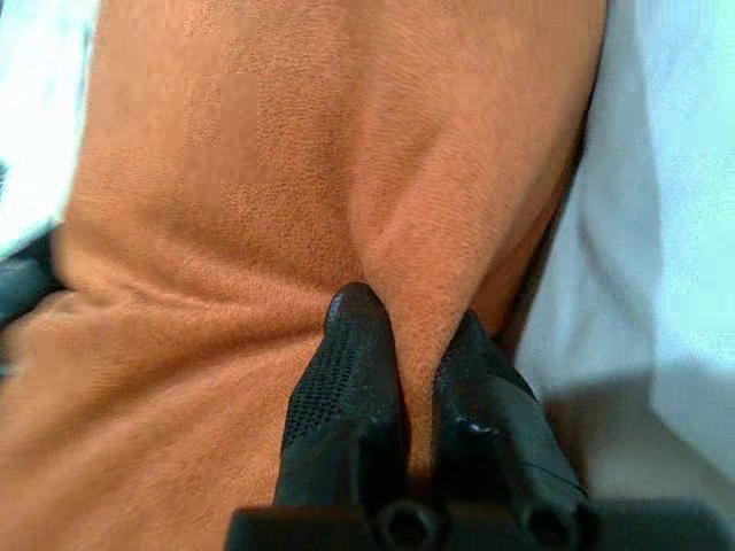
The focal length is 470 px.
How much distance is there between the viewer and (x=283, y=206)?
0.331 feet

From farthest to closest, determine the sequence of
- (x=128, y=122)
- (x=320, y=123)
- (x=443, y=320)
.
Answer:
1. (x=128, y=122)
2. (x=320, y=123)
3. (x=443, y=320)

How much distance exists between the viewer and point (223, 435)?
0.100m

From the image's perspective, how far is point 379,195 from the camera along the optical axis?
0.085 meters

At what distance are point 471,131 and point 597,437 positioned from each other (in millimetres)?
60

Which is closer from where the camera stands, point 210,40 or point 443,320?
point 443,320

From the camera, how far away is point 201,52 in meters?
0.102

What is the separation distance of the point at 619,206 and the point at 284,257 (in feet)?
0.233

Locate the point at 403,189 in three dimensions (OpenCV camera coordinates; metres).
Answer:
(0.006, -0.014, 0.080)

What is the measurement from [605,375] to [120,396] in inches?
4.29

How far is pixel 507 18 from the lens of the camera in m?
0.081

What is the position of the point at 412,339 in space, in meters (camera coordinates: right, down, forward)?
(0.006, 0.010, 0.069)

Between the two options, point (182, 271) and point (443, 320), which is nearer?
point (443, 320)

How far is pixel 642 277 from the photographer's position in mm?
90

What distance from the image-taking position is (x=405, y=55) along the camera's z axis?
0.083 m

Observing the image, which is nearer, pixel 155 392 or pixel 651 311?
pixel 651 311

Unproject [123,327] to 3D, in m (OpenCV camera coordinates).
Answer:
(-0.059, 0.014, 0.112)

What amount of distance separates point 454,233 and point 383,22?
44 mm

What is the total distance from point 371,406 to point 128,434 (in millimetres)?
75

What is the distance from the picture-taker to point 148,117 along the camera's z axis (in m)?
0.112

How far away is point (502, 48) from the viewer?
3.15 inches

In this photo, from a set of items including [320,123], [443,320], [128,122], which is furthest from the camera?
[128,122]
